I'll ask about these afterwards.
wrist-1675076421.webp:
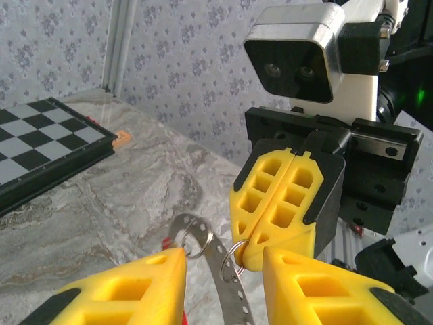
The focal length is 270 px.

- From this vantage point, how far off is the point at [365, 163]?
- 15.5 cm
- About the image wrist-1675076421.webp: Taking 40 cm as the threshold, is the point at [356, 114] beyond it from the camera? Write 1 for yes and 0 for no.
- 0
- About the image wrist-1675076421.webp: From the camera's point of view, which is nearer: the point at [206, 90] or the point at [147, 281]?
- the point at [147, 281]
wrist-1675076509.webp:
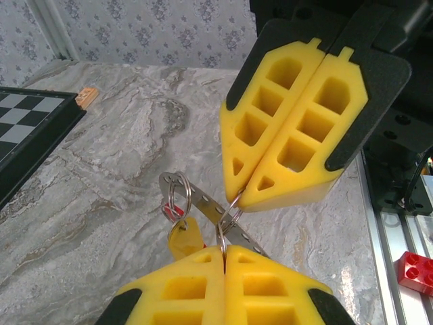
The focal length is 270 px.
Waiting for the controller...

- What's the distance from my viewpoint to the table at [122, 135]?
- 47.1 cm
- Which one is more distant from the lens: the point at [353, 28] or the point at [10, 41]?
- the point at [10, 41]
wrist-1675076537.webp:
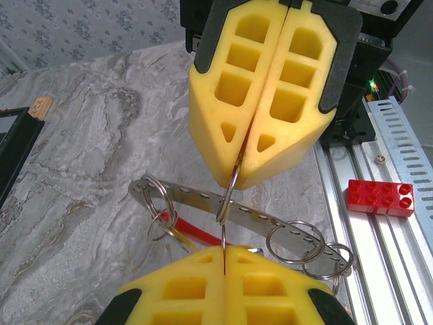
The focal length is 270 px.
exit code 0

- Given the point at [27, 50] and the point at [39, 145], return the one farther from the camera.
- the point at [27, 50]
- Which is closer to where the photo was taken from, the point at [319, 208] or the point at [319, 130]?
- the point at [319, 130]
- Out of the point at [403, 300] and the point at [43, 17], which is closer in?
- the point at [403, 300]
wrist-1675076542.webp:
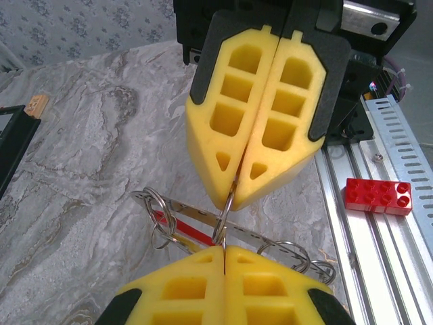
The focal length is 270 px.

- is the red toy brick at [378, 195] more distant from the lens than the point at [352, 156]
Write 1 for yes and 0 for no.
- 0
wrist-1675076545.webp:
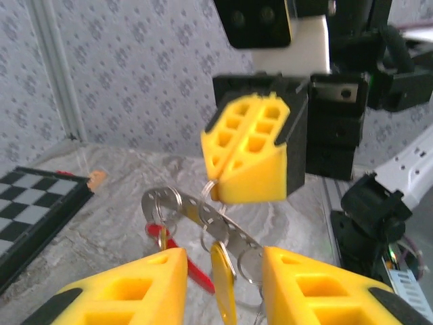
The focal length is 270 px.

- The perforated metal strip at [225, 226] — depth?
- 12.5 cm
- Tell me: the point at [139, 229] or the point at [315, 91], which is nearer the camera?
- the point at [315, 91]
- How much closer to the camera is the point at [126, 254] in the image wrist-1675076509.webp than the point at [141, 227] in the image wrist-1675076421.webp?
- 12.2 cm
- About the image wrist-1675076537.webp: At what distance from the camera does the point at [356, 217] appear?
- 30.6 cm
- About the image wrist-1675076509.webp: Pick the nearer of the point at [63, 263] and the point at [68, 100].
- the point at [63, 263]
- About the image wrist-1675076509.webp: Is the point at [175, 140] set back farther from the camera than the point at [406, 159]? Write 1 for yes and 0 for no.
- 1
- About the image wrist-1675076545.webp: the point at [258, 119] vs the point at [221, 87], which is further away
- the point at [221, 87]
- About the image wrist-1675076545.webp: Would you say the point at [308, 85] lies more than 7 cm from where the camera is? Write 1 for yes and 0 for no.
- 1
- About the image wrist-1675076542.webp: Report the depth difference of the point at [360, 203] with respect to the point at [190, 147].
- 19.0 cm
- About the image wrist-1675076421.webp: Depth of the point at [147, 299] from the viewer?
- 6.1 cm
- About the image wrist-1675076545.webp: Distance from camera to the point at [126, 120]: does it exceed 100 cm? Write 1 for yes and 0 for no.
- 0
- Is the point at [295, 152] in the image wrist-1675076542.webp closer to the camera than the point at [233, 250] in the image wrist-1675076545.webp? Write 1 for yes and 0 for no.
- 1
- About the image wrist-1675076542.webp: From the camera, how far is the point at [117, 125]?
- 47.2 cm
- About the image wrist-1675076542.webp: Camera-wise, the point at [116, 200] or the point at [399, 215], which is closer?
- the point at [399, 215]
